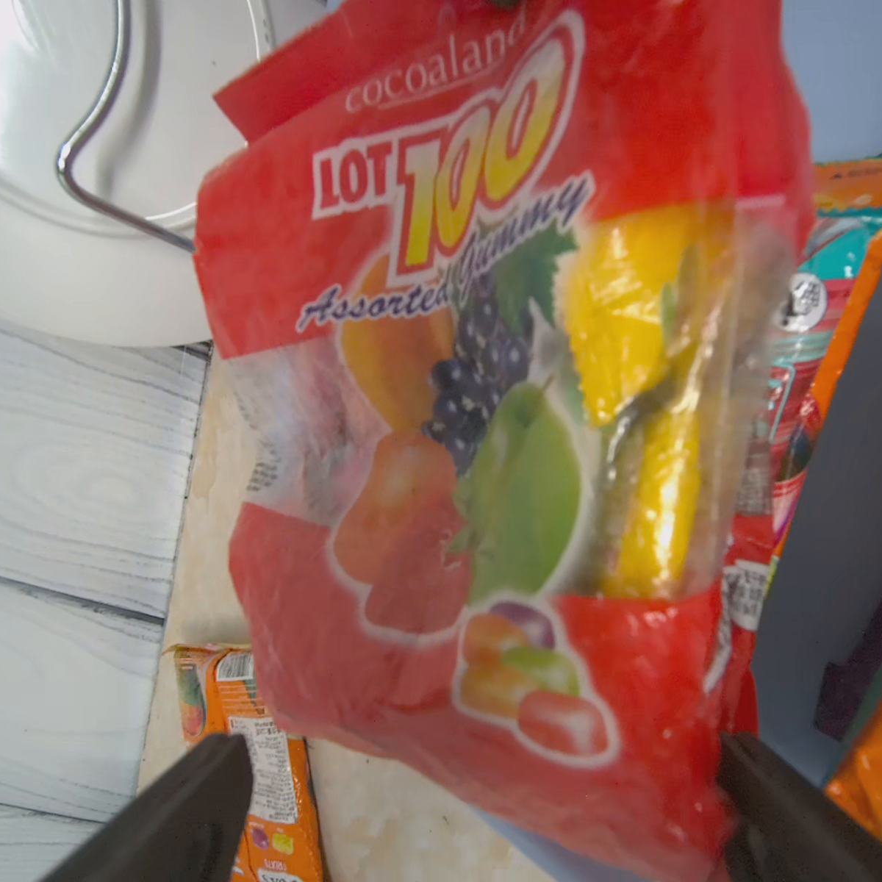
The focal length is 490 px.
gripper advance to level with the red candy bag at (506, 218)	0.018 metres
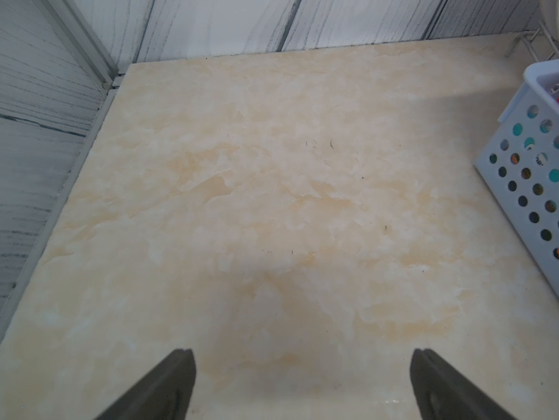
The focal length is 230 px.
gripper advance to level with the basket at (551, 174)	0.101 metres
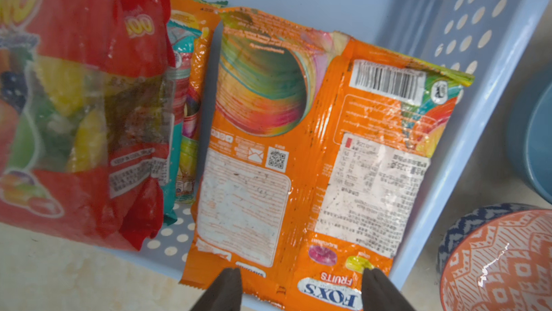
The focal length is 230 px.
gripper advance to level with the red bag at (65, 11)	0.049 metres
